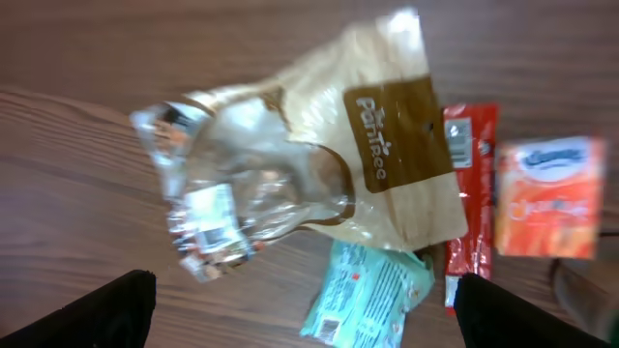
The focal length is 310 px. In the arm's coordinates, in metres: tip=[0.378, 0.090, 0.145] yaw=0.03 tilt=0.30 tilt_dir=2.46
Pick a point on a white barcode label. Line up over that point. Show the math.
White barcode label: pixel (458, 131)
Where the gripper would land: (348, 184)
Offset right in the image ≈ 0.070 m
Offset up in the image ≈ 0.034 m
Image right, in the arm's axes = (cos(yaw), sin(yaw)) = (cos(0.03), sin(0.03)) = (1.000, 0.030)
Image up, in the arm's axes = (-sin(yaw), cos(yaw)) = (-0.030, 1.000)
Move = offset right × image right + offset up × image up = 0.070 × (1.000, 0.030) + 0.034 × (-0.030, 1.000) = (0.069, 0.036) m
Target = tip + move = (0.378, 0.090) + (0.069, 0.036) = (0.447, 0.126) m
Distance to move = √(0.069² + 0.036²) = 0.078 m
Lined up to begin with (within 0.02 m)? 0.078 ≥ 0.02, so no
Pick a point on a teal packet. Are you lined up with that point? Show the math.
Teal packet: pixel (379, 280)
Where the gripper would land: (348, 184)
Offset right in the image ≈ 0.025 m
Offset up in the image ≈ -0.073 m
Image right, in the arm's axes = (cos(yaw), sin(yaw)) = (cos(0.03), sin(0.03)) = (1.000, 0.030)
Image up, in the arm's axes = (-sin(yaw), cos(yaw)) = (-0.030, 1.000)
Move = offset right × image right + offset up × image up = 0.025 × (1.000, 0.030) + (-0.073) × (-0.030, 1.000) = (0.027, -0.072) m
Target = tip + move = (0.378, 0.090) + (0.027, -0.072) = (0.405, 0.018) m
Distance to move = √(0.027² + (-0.072)²) = 0.077 m
Lined up (within 0.02 m)? 0.077 ≥ 0.02, so no
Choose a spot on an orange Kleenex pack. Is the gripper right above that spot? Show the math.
Orange Kleenex pack: pixel (551, 169)
Where the gripper would land: (348, 184)
Offset right in the image ≈ 0.120 m
Offset up in the image ≈ 0.015 m
Image right, in the arm's axes = (cos(yaw), sin(yaw)) = (cos(0.03), sin(0.03)) = (1.000, 0.030)
Image up, in the arm's axes = (-sin(yaw), cos(yaw)) = (-0.030, 1.000)
Move = offset right × image right + offset up × image up = 0.120 × (1.000, 0.030) + 0.015 × (-0.030, 1.000) = (0.120, 0.019) m
Target = tip + move = (0.378, 0.090) + (0.120, 0.019) = (0.498, 0.109) m
Distance to move = √(0.120² + 0.019²) = 0.121 m
Lined up (within 0.02 m)? 0.121 ≥ 0.02, so no
